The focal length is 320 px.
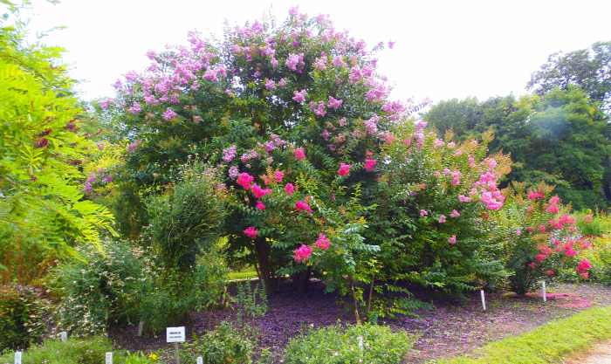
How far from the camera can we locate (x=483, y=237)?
599 cm

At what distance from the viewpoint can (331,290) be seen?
4.67 m

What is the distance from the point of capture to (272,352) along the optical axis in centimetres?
387

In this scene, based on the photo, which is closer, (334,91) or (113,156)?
(334,91)

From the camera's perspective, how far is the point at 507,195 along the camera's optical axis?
756cm

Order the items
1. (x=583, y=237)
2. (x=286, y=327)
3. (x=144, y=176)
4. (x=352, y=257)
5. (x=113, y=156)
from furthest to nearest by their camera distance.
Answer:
(x=113, y=156), (x=583, y=237), (x=144, y=176), (x=286, y=327), (x=352, y=257)

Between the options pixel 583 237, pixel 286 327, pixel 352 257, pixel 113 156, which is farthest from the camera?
pixel 113 156

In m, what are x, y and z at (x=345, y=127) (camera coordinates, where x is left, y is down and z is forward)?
(-0.72, -0.99, 5.91)

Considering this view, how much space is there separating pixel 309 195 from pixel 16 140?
307 cm

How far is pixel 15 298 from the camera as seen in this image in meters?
4.16

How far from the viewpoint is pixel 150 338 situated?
4.50 m

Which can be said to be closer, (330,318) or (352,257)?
(352,257)

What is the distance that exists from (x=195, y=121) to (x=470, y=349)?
5311 millimetres

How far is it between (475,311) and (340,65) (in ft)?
16.6

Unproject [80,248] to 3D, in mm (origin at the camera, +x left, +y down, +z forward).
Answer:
(2919, 861, 4203)

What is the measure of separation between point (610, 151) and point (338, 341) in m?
26.6

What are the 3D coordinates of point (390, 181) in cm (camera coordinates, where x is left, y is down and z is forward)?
(-138, -1, 525)

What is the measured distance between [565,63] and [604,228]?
20.3m

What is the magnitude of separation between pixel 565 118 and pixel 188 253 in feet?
80.6

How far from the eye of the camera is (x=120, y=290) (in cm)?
422

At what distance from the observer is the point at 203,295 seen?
405 centimetres

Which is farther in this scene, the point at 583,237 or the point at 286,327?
the point at 583,237

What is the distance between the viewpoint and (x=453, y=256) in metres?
5.52
